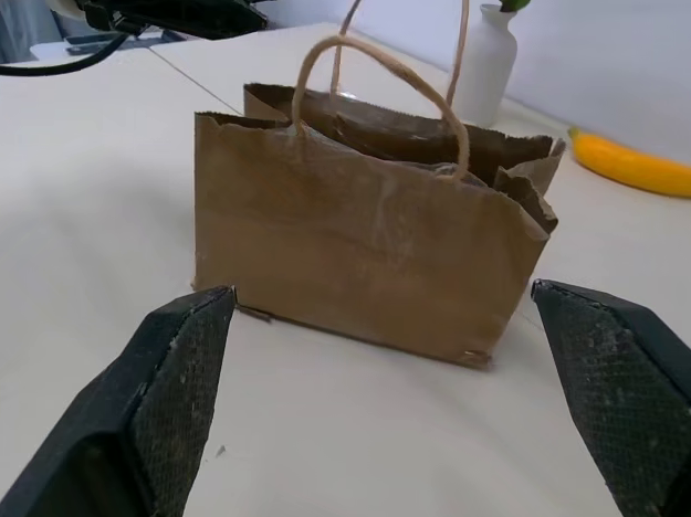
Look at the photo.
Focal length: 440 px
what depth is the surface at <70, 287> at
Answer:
About 29.2 cm.
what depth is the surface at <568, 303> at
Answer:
About 8.7 cm.
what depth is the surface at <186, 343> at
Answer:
About 7.3 cm.
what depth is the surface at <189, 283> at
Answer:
About 31.1 cm.
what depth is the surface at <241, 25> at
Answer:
About 23.3 cm.
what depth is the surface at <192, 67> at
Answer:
About 62.9 cm.
